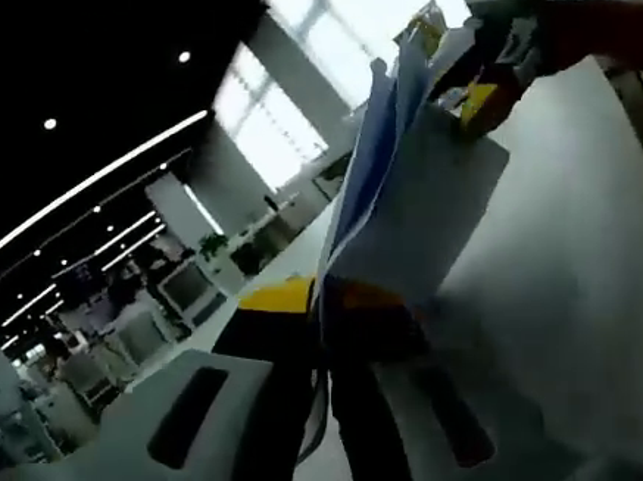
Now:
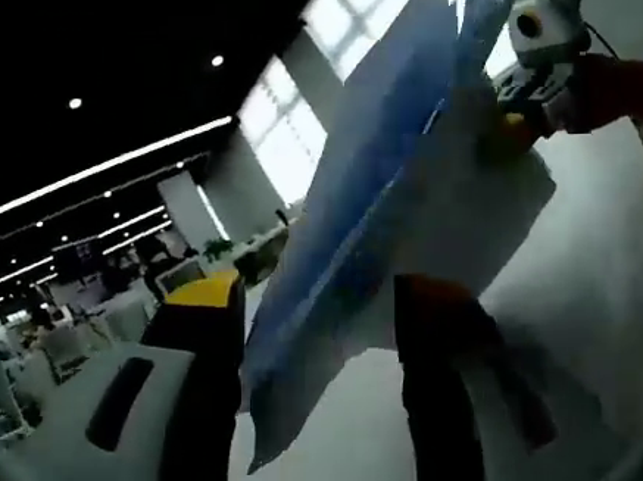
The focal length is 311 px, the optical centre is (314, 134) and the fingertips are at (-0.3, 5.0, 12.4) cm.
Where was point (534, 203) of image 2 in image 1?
[489, 175]
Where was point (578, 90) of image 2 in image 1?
[544, 42]
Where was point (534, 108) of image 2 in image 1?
[505, 72]
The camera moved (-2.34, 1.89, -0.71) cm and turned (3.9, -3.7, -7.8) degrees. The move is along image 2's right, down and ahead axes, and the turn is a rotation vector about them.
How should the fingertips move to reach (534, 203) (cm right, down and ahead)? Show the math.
Same point in image 1: (489, 175)
Lens distortion: too large to triangulate
Estimated depth ≈ 22.1 cm
Right of the camera ≈ 19.6 cm
Down from the camera ≈ 6.2 cm
Offset = (right, down, depth) - fingertips = (19.6, 6.2, 22.1) - (-0.3, 5.0, 12.4) = (19.9, 1.2, 9.7) cm
Would closing now pinch that exact spot? no
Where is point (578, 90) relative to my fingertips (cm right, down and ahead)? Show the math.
Same point in image 1: (544, 42)
Lens distortion: too large to triangulate
Estimated depth ≈ 19.0 cm
Right of the camera ≈ 22.4 cm
Down from the camera ≈ -3.8 cm
Offset = (right, down, depth) - fingertips = (22.4, -3.8, 19.0) - (-0.3, 5.0, 12.4) = (22.7, -8.8, 6.6) cm
Would closing now pinch that exact spot? no
